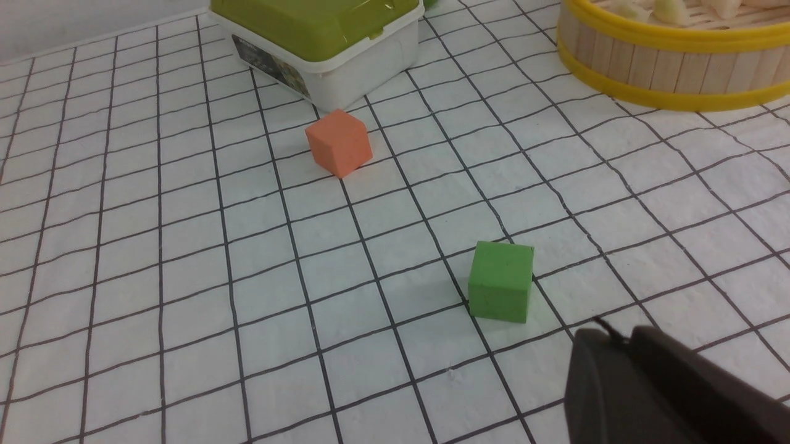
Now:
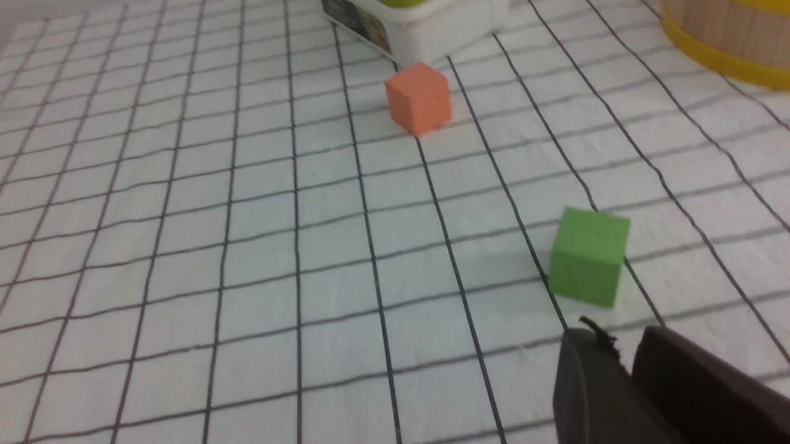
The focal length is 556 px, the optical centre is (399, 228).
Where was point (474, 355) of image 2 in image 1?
[408, 383]
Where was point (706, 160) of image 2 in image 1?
[599, 178]
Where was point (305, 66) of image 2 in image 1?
[225, 114]
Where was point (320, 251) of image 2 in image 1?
[255, 302]
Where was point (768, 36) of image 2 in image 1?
[640, 62]
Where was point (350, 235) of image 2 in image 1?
[284, 282]
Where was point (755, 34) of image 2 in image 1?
[629, 62]
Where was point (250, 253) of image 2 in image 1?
[187, 311]
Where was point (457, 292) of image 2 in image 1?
[388, 326]
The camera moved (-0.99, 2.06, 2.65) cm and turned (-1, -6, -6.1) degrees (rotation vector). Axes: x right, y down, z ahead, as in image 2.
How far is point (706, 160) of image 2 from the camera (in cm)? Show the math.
Match in image 1: (599, 178)
Lens distortion: small
With the camera's turn undone = (599, 178) rotated by (1, 6, 6.1) degrees = (673, 191)
Parallax in x = 673 - 706 = -33 px
Pixels from centre = 673 - 399 = 274 px
Depth = (focal length × move right - pixels from centre × move ahead) / parallax = (556 × (-0.99) - 274 × 2.65) / (-33) = (-550.44 - 726.1) / (-33) = -1276.54 / (-33) = 38.7 cm
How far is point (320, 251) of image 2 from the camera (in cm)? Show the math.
Match in image 1: (255, 302)
Lens distortion: small
With the camera's turn undone = (255, 302) rotated by (1, 6, 6.1) degrees = (310, 278)
Parallax in y = 278 - 251 = 27 px
Pixels from centre = 278 - 228 = 50 px
Depth = (focal length × move down - pixels from centre × move ahead) / parallax = (556 × 2.06 - 50 × 2.65) / 27 = (1145.36 - 132.5) / 27 = 1012.86 / 27 = 37.5 cm
